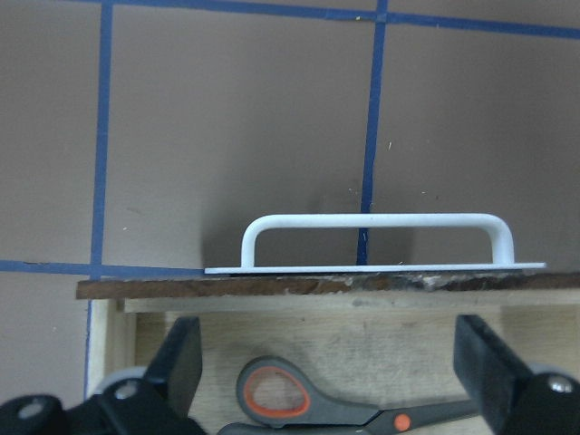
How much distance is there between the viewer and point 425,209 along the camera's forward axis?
39.2 cm

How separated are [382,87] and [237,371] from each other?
0.269 meters

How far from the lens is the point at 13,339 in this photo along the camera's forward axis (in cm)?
37.7

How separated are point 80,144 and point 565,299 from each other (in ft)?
1.313

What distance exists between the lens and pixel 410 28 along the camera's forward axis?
38.3 cm

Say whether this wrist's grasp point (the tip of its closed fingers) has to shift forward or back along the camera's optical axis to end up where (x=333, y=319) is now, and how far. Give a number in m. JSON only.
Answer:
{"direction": "forward", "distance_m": 0.125}

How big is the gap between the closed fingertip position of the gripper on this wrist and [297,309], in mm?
127

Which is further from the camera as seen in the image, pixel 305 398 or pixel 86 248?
pixel 86 248

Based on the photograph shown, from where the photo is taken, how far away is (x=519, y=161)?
393 mm

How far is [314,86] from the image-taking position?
0.381 m

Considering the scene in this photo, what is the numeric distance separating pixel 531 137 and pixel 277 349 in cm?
30.3

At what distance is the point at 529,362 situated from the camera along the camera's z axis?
287mm

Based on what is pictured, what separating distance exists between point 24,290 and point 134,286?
0.761 feet

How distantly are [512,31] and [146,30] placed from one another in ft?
1.084

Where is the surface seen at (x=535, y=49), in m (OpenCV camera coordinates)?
(0.219, -0.154, 0.389)

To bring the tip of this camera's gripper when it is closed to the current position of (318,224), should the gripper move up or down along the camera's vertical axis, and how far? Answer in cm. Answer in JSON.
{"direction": "up", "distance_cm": 3.4}

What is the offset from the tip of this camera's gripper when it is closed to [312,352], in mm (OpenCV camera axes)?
(-2, 52, 122)

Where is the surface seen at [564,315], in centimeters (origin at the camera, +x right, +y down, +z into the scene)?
(18.4, 6.9, 29.2)

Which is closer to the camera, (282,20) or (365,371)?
(365,371)

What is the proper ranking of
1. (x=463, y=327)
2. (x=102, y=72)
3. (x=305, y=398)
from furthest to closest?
(x=102, y=72) > (x=305, y=398) > (x=463, y=327)

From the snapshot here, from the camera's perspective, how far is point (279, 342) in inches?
11.04

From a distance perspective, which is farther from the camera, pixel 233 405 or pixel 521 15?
pixel 521 15

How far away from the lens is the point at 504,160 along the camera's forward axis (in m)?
0.393

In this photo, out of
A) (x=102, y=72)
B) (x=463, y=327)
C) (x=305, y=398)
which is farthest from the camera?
(x=102, y=72)

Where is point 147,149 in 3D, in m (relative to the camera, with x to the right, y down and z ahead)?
(-0.133, -0.060, 0.376)

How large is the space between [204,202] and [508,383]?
1.021ft

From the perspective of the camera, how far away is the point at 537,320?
0.291m
